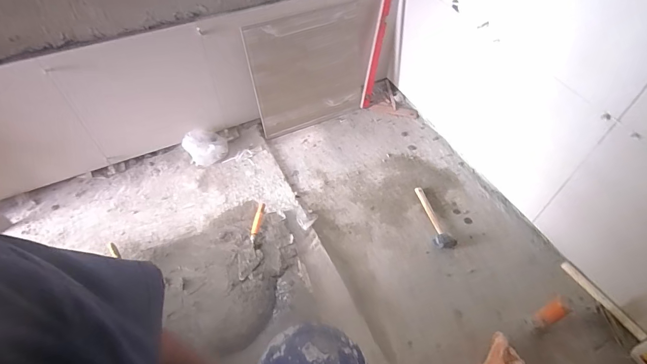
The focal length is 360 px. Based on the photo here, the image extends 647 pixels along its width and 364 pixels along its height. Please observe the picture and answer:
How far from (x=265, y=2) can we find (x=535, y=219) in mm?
1602

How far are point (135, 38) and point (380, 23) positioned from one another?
4.143 feet

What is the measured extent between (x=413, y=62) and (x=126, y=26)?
155.7 centimetres

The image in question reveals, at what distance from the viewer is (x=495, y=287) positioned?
1.477 metres

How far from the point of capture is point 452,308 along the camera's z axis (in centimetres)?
144.3

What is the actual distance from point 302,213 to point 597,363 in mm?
1276

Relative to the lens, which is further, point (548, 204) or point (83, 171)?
point (83, 171)

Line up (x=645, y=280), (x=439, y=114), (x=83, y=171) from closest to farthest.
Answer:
(x=645, y=280)
(x=83, y=171)
(x=439, y=114)

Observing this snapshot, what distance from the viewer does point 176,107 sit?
1.872m

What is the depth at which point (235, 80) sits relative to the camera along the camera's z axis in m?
1.911

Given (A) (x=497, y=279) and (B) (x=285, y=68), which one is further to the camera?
(B) (x=285, y=68)

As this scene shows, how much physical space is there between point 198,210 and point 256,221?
1.120 ft

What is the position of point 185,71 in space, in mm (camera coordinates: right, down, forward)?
(-678, -543, 1780)

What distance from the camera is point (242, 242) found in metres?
1.601

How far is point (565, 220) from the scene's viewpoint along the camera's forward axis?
1494mm

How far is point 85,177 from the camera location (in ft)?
6.204

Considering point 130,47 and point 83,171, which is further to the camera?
point 83,171

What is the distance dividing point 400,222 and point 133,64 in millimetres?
1428

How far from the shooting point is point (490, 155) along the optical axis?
6.082 ft

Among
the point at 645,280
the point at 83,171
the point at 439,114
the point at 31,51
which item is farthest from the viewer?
the point at 439,114

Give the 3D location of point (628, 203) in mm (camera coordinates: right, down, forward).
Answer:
(1053, 73, 1245)

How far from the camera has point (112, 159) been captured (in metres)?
1.889

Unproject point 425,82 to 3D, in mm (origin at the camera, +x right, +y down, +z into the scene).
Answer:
(630, -615, 2233)
